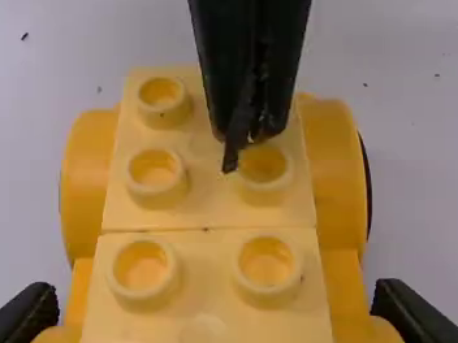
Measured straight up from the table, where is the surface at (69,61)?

approximately 0 millimetres

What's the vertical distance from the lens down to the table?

approximately 106 millimetres

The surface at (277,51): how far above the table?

approximately 61 millimetres

